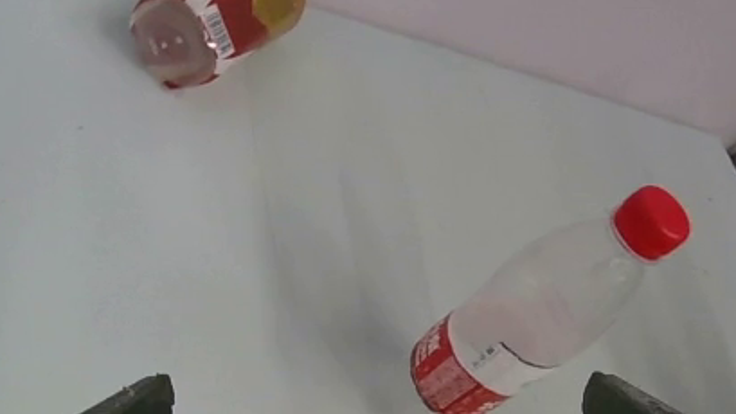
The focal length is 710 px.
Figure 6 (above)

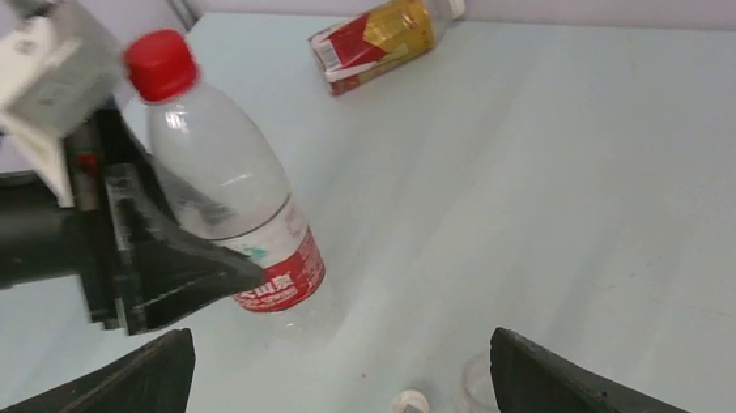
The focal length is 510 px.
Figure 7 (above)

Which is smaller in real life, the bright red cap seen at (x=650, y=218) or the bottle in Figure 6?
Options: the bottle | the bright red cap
the bright red cap
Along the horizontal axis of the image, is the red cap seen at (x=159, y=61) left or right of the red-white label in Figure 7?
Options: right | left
left
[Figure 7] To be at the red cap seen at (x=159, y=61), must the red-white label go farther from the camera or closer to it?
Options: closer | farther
closer
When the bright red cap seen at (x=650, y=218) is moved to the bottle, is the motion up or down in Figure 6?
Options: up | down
down
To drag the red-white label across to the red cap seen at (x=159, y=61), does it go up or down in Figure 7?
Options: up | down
up
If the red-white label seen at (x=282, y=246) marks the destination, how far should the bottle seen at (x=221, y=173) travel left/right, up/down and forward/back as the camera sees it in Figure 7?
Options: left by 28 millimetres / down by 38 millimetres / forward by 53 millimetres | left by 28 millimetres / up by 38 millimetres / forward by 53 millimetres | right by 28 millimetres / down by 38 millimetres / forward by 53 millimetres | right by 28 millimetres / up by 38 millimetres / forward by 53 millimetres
right by 28 millimetres / down by 38 millimetres / forward by 53 millimetres
